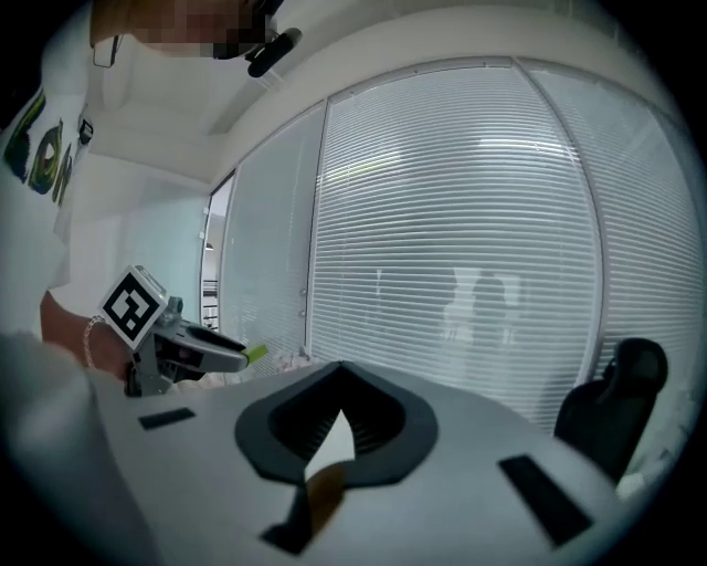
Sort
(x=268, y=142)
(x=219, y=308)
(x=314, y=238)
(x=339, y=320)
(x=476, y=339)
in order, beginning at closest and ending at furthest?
(x=476, y=339)
(x=339, y=320)
(x=314, y=238)
(x=268, y=142)
(x=219, y=308)

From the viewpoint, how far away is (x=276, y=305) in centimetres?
85.4

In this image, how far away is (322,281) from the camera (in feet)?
2.32

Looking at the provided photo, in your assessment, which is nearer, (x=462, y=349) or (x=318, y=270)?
(x=462, y=349)

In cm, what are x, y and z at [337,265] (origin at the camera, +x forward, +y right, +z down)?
(67.2, -5.5, -6.0)

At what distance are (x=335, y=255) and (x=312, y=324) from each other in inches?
12.67

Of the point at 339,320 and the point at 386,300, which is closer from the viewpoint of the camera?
the point at 386,300

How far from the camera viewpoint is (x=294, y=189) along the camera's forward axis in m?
0.83

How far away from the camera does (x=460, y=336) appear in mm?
448

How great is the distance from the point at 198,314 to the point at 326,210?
235.1cm

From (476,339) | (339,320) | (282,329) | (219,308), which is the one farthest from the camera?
(219,308)

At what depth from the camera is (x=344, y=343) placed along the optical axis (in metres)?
0.64

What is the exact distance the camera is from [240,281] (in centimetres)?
108.0

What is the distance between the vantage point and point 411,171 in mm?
530

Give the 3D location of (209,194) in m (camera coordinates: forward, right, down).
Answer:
(1.739, -1.952, -1.196)

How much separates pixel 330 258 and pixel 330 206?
0.24 meters

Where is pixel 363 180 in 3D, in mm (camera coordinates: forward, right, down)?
(625, 54, -410)

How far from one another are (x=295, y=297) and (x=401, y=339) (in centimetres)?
51.6

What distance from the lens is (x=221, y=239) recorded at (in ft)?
4.36

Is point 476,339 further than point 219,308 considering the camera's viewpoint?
No

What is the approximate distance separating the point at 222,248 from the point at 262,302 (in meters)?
0.86

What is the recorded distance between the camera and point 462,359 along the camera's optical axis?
438 mm

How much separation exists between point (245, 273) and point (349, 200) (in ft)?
2.83
